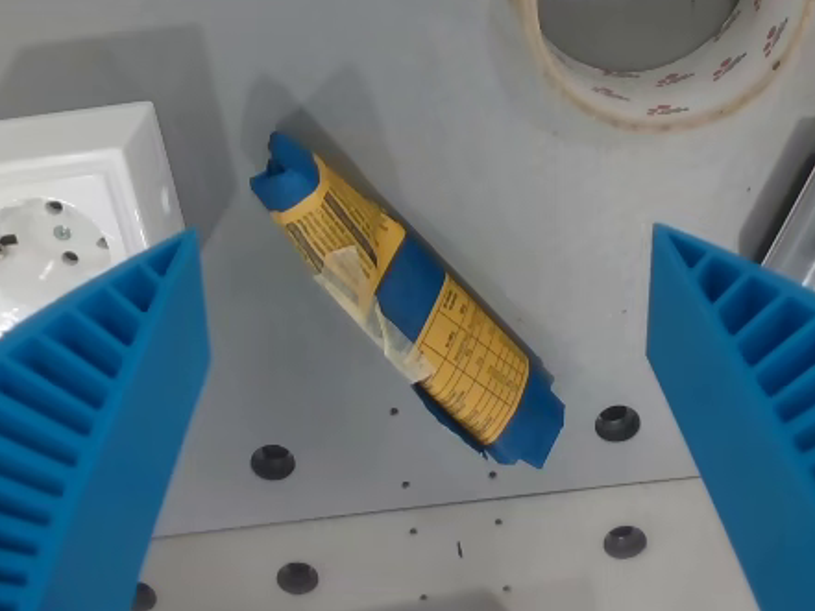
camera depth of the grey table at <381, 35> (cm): 38
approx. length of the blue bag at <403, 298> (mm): 150
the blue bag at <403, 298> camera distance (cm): 39
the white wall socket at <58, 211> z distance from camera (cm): 37
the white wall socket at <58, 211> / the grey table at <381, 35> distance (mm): 122
